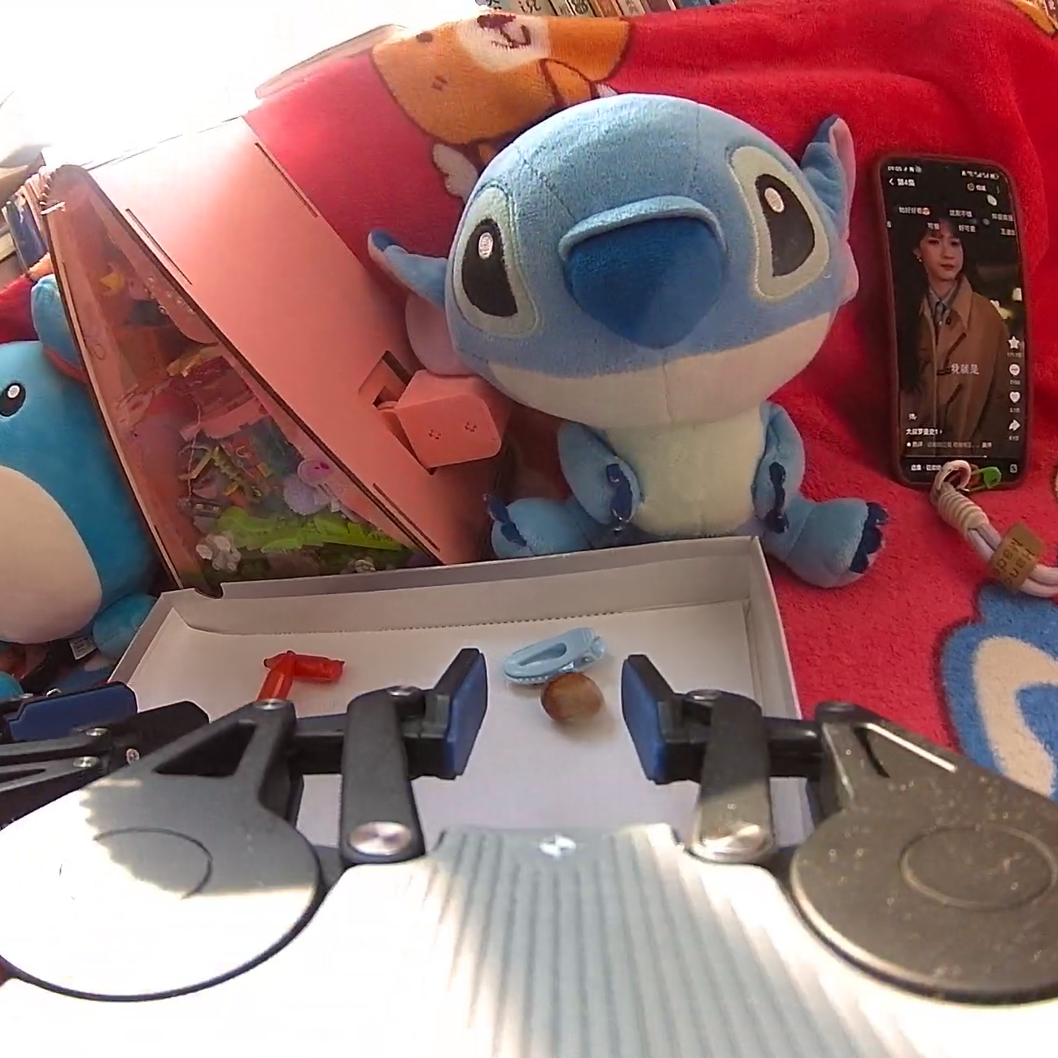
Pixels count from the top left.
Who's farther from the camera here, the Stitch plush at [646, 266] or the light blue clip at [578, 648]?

the light blue clip

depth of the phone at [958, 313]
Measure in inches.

~9.1 in

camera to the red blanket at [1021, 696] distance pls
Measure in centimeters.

~16.2 cm

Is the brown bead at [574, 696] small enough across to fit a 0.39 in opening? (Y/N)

N

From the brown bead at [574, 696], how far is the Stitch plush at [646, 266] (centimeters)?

~13.9 cm

